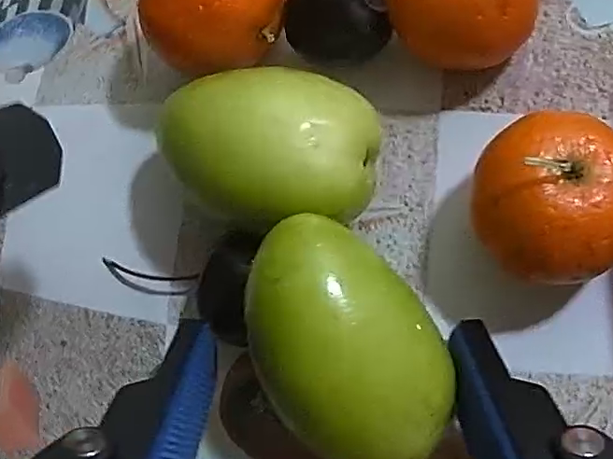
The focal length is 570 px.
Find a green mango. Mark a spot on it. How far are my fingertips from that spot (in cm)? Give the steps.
Where the fingertips would meet: at (331, 345), depth ≈ 12.9 cm
Green mango: at (352, 360), depth ≈ 9.7 cm
Forward = object depth - fingertip depth = 9.7 - 12.9 = -3.2 cm
Right of the fingertips ≈ 0.3 cm
Down from the fingertips ≈ -0.6 cm
Total distance = √(forward² + right² + down²) = √((-3.2)² + 0.3² + (-0.6)²) = 3.3 cm
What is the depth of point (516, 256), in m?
0.110
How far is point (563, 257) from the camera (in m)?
0.104
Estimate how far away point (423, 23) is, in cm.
12.3
